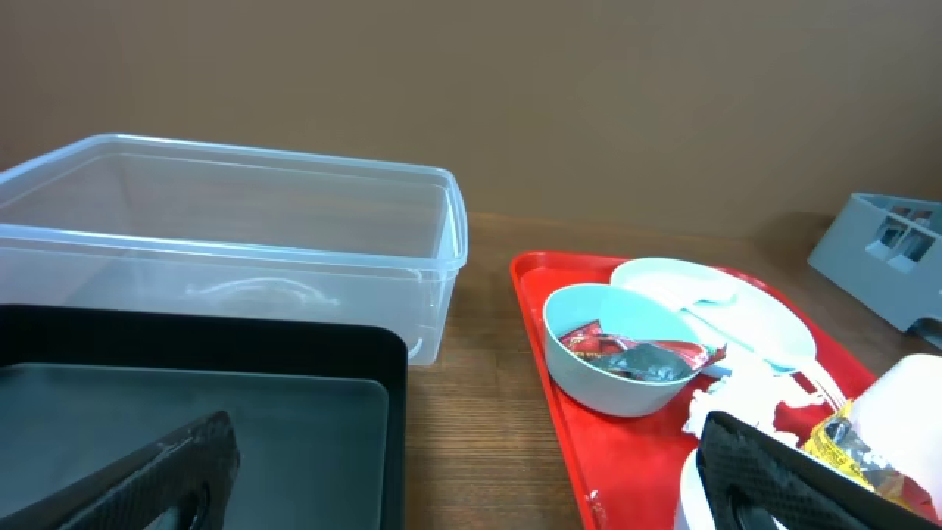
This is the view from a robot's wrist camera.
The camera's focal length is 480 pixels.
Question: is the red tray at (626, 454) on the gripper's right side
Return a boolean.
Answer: true

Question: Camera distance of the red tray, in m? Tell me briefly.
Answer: 0.312 m from the camera.

